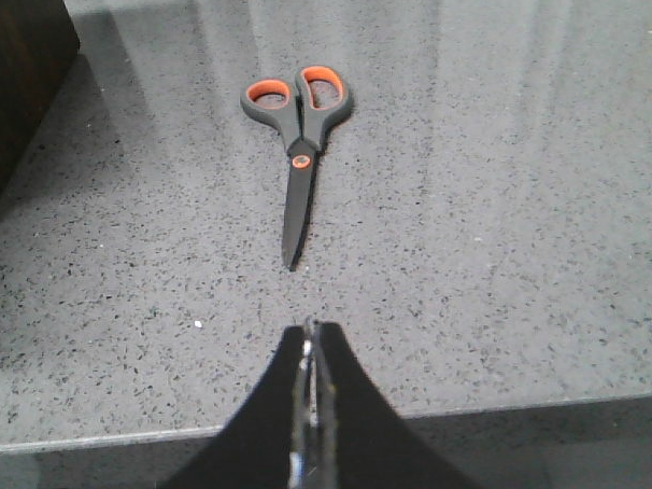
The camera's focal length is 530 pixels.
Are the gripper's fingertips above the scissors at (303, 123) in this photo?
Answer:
No.
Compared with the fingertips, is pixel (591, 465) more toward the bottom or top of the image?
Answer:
Bottom.
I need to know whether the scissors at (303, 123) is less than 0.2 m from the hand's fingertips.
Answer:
No.
